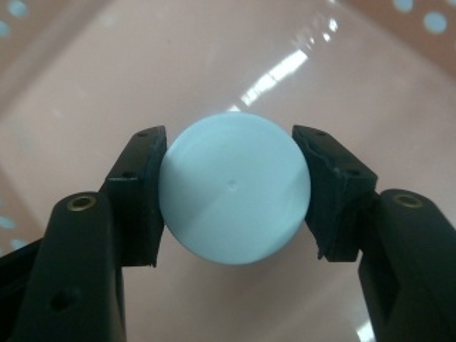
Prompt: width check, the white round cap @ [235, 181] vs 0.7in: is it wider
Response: yes

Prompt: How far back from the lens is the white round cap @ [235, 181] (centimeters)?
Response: 7.5

